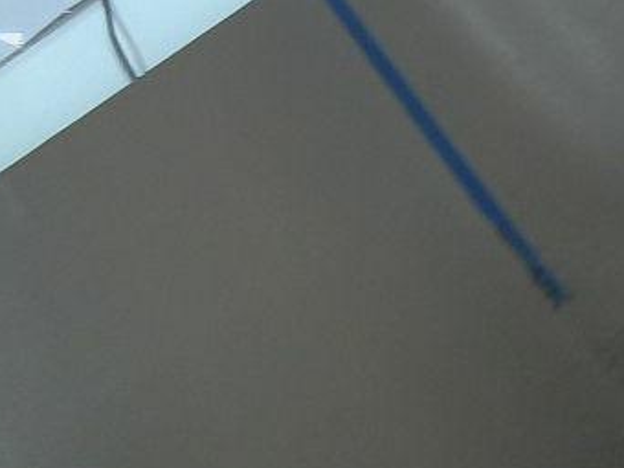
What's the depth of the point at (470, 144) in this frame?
45.9 cm
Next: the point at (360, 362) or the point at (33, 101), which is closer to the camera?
The point at (360, 362)
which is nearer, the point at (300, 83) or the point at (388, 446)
The point at (388, 446)
